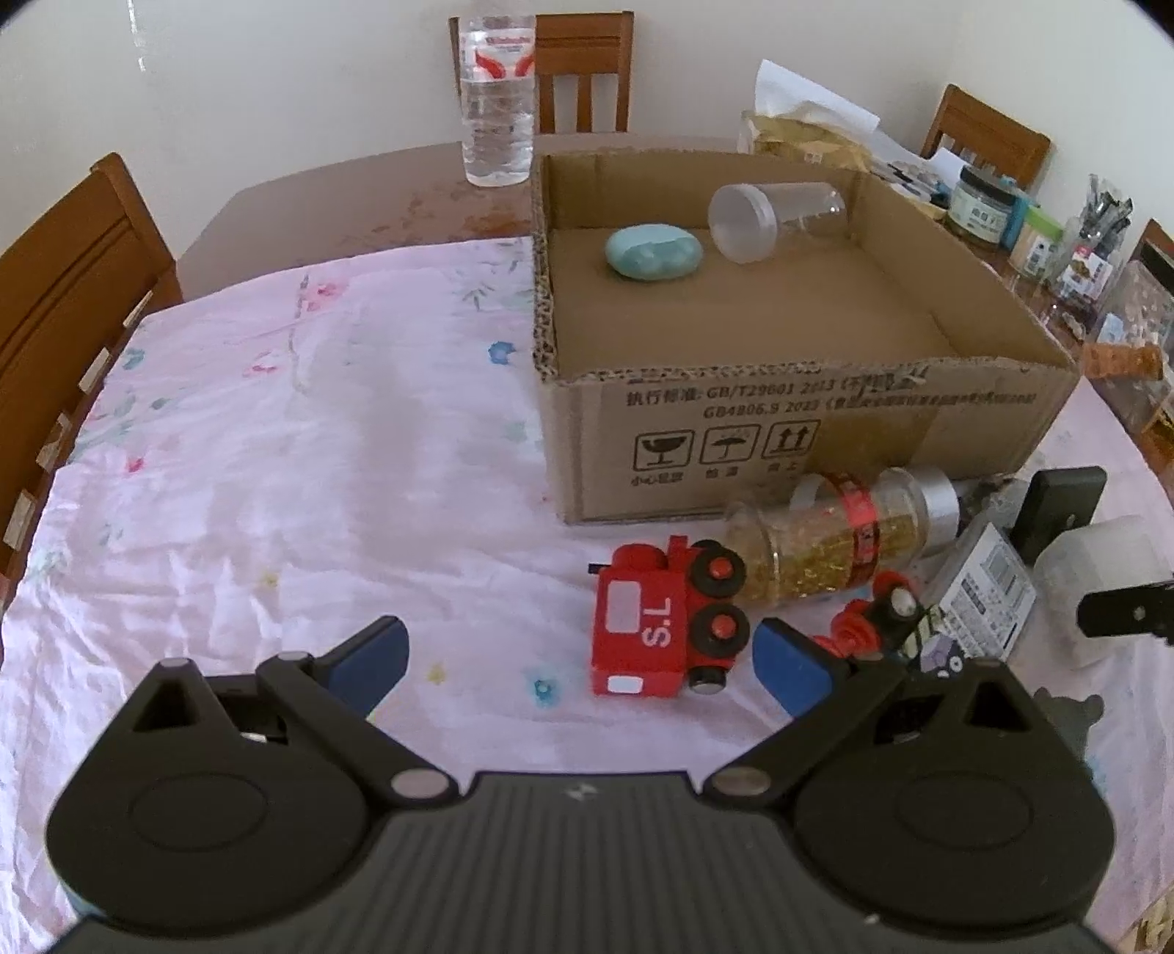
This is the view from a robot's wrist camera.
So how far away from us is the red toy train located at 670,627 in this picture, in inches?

~6.4 inches

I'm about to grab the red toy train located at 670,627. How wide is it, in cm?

~4.7 centimetres

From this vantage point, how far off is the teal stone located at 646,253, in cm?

~28.9 centimetres

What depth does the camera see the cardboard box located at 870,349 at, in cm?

~26.8 centimetres

